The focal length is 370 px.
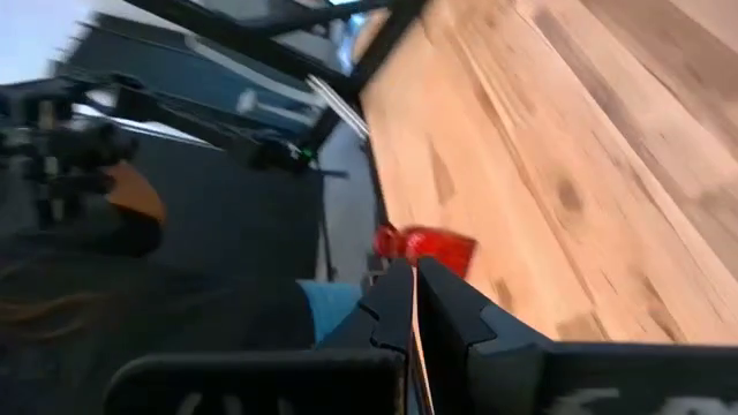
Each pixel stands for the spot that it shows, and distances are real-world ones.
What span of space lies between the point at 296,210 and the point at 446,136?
7.051ft

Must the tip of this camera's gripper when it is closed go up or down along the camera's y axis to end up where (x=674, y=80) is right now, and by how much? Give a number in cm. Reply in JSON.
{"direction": "up", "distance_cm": 12.3}

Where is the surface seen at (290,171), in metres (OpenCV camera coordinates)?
(-0.208, -0.089, 0.908)

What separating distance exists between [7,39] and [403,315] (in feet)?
11.769

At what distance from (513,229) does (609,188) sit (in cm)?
10.1

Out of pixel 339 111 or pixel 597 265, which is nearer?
pixel 597 265

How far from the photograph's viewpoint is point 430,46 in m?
0.598

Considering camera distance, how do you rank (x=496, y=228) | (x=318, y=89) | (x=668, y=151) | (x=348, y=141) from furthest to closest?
(x=348, y=141) > (x=318, y=89) > (x=496, y=228) > (x=668, y=151)

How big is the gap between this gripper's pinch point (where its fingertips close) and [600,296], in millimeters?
277

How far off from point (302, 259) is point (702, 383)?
8.229ft

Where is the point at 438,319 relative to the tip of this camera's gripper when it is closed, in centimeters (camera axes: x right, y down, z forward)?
(0.2, 0.4, -3.4)

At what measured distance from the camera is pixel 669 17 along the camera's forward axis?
1.039ft

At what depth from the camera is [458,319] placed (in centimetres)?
6.8

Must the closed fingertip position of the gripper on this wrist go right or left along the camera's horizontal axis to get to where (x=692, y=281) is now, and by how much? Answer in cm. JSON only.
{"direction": "right", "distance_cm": 21.7}

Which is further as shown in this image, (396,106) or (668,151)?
(396,106)

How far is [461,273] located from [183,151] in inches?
93.10

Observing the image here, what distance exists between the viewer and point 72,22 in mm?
2684

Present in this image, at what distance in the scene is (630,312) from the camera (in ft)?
0.960

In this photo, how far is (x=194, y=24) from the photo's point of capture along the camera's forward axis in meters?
0.590

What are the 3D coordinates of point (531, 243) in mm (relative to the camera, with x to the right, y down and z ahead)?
(157, 37, 377)

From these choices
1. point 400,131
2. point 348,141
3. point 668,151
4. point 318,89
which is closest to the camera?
point 668,151

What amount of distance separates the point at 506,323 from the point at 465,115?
465 mm

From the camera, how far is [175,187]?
89.02 inches

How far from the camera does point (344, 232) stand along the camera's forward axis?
2392 mm

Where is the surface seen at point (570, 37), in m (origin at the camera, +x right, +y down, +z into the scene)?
(0.205, -0.180, 0.392)

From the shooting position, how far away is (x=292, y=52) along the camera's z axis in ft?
2.203

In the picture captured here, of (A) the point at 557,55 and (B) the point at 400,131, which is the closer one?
(A) the point at 557,55
